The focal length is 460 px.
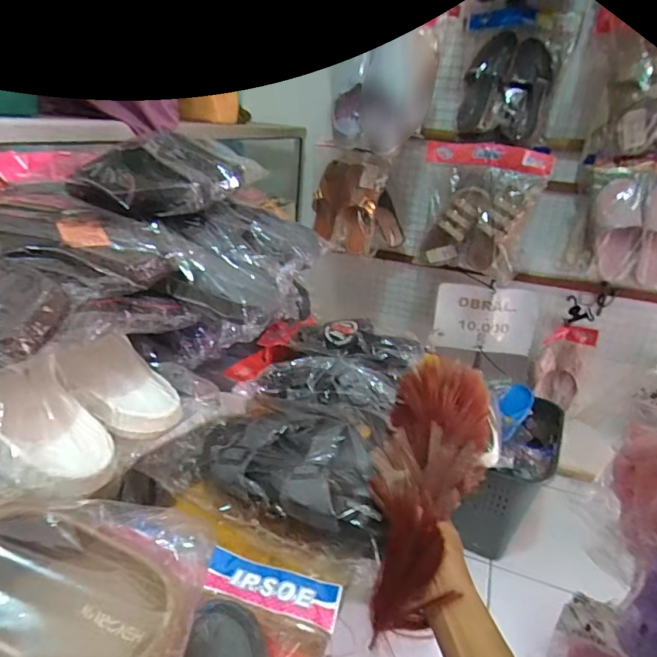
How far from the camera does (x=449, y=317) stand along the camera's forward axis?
1.480m

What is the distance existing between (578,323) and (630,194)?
0.425 metres

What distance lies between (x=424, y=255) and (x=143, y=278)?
3.309 ft

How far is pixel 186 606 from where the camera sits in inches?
10.91

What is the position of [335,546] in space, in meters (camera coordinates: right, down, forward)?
(0.007, 0.220, 0.460)

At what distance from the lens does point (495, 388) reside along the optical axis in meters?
1.292

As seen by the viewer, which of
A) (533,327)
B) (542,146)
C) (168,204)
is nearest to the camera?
(168,204)

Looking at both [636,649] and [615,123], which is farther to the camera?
[615,123]

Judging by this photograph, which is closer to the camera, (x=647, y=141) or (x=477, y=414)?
(x=477, y=414)

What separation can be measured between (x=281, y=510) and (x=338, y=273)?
1.245m

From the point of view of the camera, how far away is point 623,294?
1401 millimetres

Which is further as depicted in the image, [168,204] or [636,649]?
[168,204]

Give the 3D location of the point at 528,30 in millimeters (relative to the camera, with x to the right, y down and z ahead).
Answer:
(520, -775, 1184)

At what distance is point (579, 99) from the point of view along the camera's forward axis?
52.06 inches

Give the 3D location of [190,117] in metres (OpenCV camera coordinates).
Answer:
(-0.323, -0.492, 1.061)

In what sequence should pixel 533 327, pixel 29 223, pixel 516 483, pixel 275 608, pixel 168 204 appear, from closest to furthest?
pixel 275 608, pixel 29 223, pixel 168 204, pixel 516 483, pixel 533 327

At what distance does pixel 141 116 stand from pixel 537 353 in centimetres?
130.6

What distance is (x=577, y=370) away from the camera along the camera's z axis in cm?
147.7

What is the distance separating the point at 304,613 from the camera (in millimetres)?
400

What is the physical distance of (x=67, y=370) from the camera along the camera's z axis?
1.672 ft

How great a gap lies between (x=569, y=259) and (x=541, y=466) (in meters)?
0.650

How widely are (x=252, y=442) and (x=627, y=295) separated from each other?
132.2 cm

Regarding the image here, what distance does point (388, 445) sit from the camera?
52.2cm
